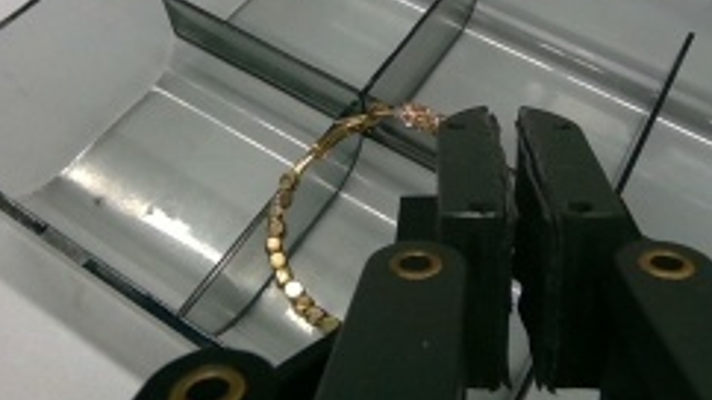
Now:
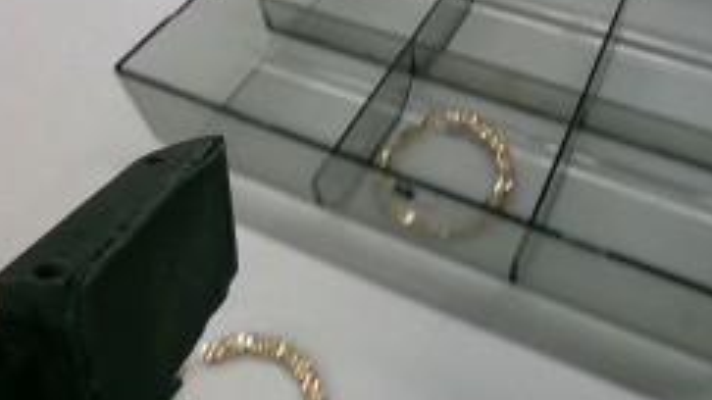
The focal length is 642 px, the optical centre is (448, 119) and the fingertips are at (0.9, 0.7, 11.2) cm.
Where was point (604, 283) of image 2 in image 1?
out of view
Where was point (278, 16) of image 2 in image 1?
[187, 22]
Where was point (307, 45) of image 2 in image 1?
[227, 66]
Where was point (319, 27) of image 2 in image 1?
[242, 50]
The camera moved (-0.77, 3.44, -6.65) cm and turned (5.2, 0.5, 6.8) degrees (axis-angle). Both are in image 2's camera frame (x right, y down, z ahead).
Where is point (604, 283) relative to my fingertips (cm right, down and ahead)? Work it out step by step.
Same point in image 1: out of view, so can't triangulate
Depth by eye: about 14.8 cm
Right of the camera = (x - centre x) * depth / focal length = (604 - 448) * 14.8 / 642 = 3.6 cm
Down from the camera = (y - centre y) * depth / focal length = (283 - 119) * 14.8 / 642 = 3.8 cm
Offset = (right, down, depth) - fingertips = (3.6, 3.8, 14.8) - (0.9, 0.7, 11.2) = (2.7, 3.1, 3.6) cm
If I closed now, would that point be between the fingertips? no
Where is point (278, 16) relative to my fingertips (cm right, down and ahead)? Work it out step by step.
Same point in image 1: (187, 22)
Lens distortion: small
Without the rotation = (187, 22) rotated by (-5.2, -0.5, -6.8) degrees = (176, 112)
Shift in x = 176 - 278 = -102 px
Pixels from centre = 176 - 448 = -272 px
Depth = (focal length * move right - pixels from centre * move ahead) / shift = (642 * (-0.77) - (-272) * (-6.65)) / (-102) = (-494.34 - 1808.8) / (-102) = -2303.14 / (-102) = 22.6 cm
Right of the camera = (x - centre x) * depth / focal length = (278 - 448) * 22.6 / 642 = -6.0 cm
Down from the camera = (y - centre y) * depth / focal length = (16 - 119) * 22.6 / 642 = -3.6 cm
Offset = (right, down, depth) - fingertips = (-6.0, -3.6, 22.6) - (0.9, 0.7, 11.2) = (-6.9, -4.3, 11.4) cm
If I closed now, would that point be between the fingertips? no
